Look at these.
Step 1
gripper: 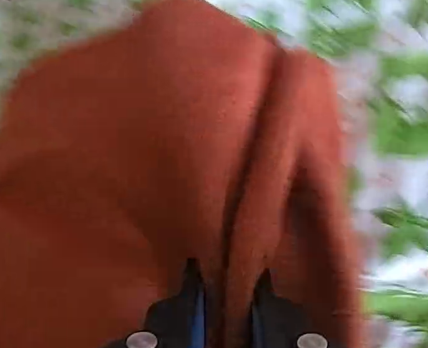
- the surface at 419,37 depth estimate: 142 millimeters.
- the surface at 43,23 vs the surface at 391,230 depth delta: 162 millimeters.
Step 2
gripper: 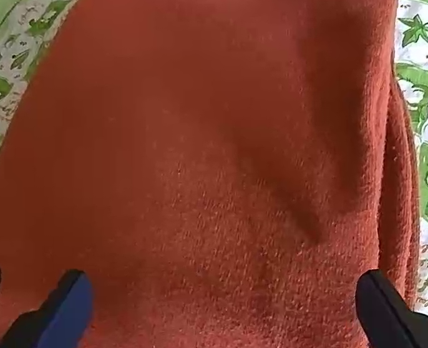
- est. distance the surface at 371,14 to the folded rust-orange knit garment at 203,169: 112 millimeters.
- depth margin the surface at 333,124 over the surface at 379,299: 70 millimeters.
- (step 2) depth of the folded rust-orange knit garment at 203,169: 170 millimeters.
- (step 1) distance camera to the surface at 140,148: 141 millimeters.
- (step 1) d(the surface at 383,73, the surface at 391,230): 66 millimeters.
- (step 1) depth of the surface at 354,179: 146 millimeters.
